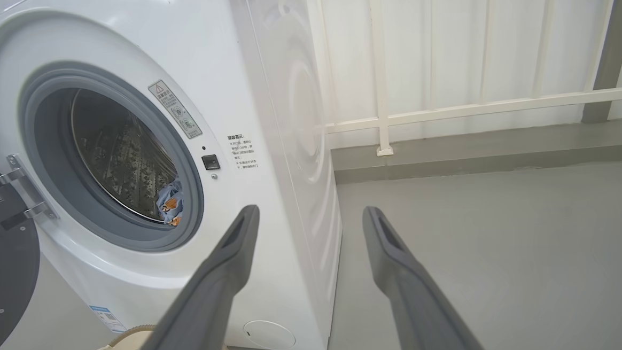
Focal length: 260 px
[request] depth of the white railing at pixel (443, 110)
[reply] 46.0 inches from the camera.
[request] Distance of the point at (501, 187) from camera < 20 inches? Write 1 for yes and 0 for no.
[reply] 0
[request] Distance from camera: which is greater, the point at (192, 30) or the point at (582, 318)?
[reply] It's the point at (582, 318).
[request] what is distance of the point at (536, 156) to the camera
[reply] The depth is 40.2 inches.
[request] Where along the depth axis is the point at (442, 202), counting from the camera?
[reply] It's 38.1 inches away.
[request] Which is at a greater distance from the camera, the point at (405, 218) or the point at (382, 171)?
[reply] The point at (382, 171) is deeper.
[request] How distant is the point at (442, 202) from the white railing at pixel (443, 110)?
[reply] My estimate is 17.2 inches.
